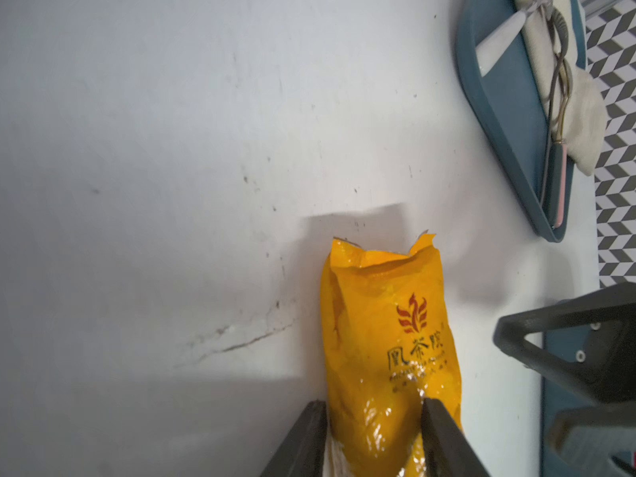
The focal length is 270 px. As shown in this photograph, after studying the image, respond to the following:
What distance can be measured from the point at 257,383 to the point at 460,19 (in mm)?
227

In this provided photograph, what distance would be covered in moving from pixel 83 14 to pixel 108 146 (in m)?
0.028

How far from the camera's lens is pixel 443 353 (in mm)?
107

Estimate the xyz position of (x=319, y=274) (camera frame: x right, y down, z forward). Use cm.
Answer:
(0.1, 1.3, 9.9)

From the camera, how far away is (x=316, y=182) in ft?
0.335

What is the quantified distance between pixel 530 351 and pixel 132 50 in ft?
0.684

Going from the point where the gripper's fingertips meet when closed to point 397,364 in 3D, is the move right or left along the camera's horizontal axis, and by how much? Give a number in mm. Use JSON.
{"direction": "right", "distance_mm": 19}

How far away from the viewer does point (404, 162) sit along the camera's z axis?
133mm

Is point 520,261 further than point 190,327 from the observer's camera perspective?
Yes

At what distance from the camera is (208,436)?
77mm

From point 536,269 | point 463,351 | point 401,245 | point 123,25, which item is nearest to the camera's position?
point 123,25

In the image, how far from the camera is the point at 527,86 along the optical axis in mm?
233

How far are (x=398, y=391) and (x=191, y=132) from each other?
0.104m

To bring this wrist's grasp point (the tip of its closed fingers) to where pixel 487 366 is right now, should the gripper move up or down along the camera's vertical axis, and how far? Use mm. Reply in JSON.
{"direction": "down", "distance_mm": 32}

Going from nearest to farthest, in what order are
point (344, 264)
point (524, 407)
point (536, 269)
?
point (344, 264) → point (524, 407) → point (536, 269)

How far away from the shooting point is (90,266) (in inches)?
2.62

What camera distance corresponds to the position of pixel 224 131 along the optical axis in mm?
85

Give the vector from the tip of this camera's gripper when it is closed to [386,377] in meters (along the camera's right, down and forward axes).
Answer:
(0.014, -0.005, 0.001)

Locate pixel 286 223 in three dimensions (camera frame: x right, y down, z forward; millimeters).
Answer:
(-10, -4, 94)

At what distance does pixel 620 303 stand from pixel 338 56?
7.21 inches

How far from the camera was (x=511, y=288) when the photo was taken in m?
0.205

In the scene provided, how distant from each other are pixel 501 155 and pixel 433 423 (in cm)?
19.8

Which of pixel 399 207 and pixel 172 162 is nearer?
pixel 172 162

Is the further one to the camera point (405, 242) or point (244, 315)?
point (405, 242)

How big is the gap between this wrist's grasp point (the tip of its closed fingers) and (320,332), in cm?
2.3

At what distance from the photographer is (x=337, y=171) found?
10.8 cm

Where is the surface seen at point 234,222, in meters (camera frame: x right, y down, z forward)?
(-0.025, -0.004, 0.084)
